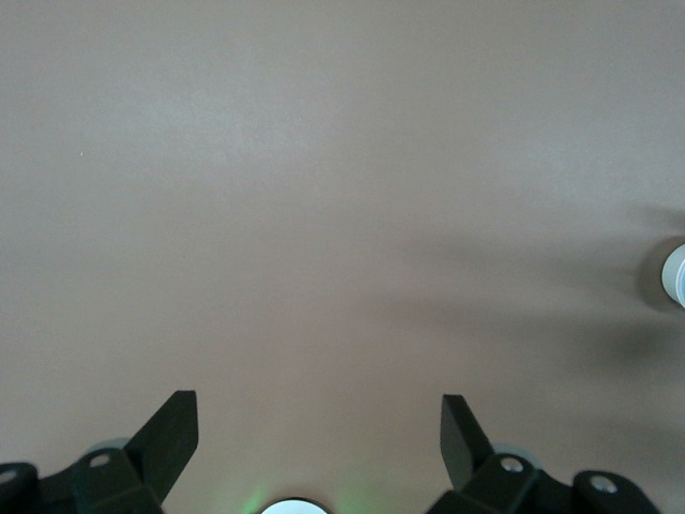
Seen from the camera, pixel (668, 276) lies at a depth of six hundred four millimetres.
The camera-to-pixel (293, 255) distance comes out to six hundred thirty-three millimetres.
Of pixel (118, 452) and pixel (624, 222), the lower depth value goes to pixel (118, 452).
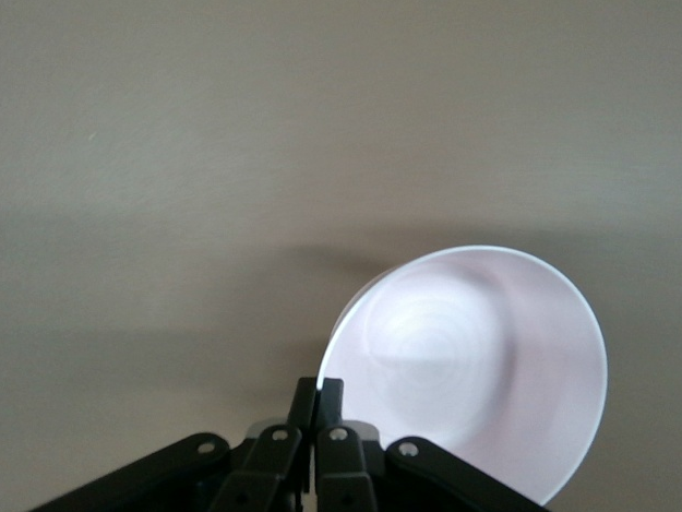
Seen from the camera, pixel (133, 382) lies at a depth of two hundred sixty-one millimetres.
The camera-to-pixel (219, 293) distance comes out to two hundred fifty-six millimetres.
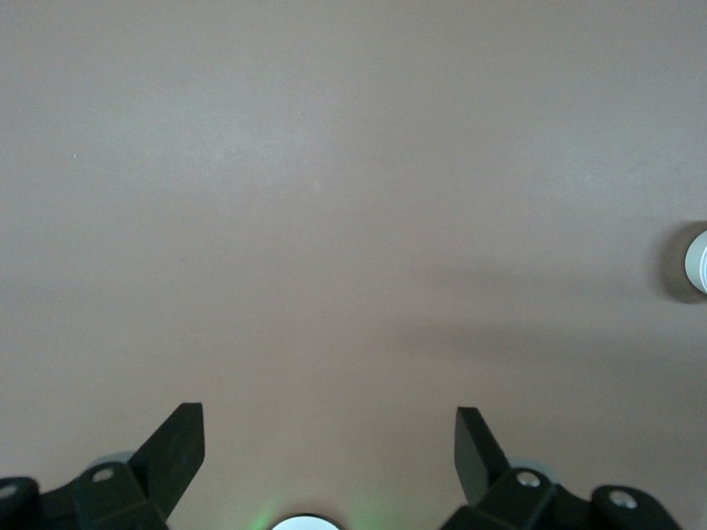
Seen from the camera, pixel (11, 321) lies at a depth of six hundred fifty-two millimetres.
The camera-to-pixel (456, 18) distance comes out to five hundred sixty-five millimetres.
